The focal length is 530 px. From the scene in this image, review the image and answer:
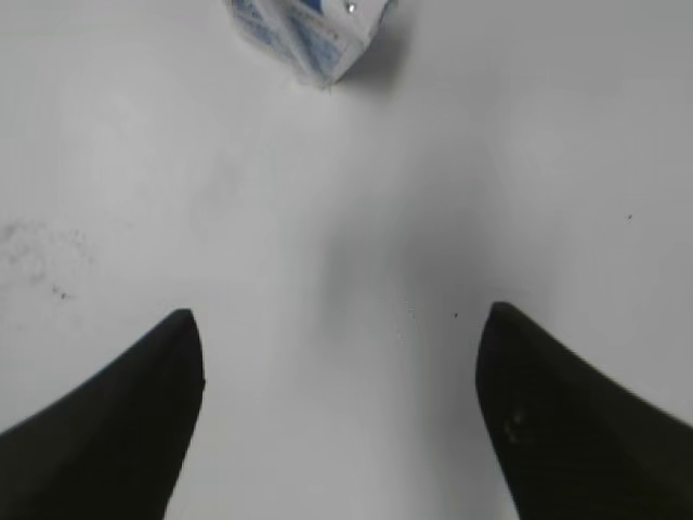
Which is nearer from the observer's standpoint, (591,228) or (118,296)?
(118,296)

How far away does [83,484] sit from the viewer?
0.068 metres

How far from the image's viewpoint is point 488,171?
314mm

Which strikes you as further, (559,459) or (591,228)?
(591,228)

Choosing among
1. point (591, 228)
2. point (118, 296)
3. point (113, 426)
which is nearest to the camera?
point (113, 426)

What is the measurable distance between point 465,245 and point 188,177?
16.3 cm

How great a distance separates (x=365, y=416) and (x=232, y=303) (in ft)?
0.352

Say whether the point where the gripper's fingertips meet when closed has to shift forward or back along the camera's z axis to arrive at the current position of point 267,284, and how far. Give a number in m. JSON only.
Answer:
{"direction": "forward", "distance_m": 0.182}

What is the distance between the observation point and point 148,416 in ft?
0.299

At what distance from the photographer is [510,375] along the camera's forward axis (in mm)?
103

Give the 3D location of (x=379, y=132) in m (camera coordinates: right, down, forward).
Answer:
(0.017, -0.061, 0.300)

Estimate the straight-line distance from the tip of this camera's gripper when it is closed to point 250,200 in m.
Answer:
0.187

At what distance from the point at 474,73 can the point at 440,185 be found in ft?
0.217

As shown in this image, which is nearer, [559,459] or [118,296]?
[559,459]

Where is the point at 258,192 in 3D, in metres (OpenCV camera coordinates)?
(-0.050, -0.027, 0.294)

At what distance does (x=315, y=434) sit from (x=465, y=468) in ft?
0.329

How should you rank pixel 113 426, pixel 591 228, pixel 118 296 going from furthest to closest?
1. pixel 591 228
2. pixel 118 296
3. pixel 113 426

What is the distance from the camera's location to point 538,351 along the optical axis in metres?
0.096

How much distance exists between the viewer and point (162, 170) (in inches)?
11.20

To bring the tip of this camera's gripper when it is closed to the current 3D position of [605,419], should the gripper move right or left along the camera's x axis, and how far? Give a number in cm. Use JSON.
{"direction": "right", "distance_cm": 3.7}

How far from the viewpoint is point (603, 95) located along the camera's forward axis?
1.044 feet

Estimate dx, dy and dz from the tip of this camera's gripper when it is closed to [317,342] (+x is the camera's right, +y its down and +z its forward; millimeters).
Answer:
(-17, 35, 192)

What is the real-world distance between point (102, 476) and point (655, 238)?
1.151 ft

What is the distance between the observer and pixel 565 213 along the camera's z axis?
0.326m

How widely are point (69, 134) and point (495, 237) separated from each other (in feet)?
0.793

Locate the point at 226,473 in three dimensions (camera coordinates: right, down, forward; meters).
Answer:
(-0.072, 0.138, 0.317)

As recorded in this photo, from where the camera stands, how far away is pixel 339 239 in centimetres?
30.6
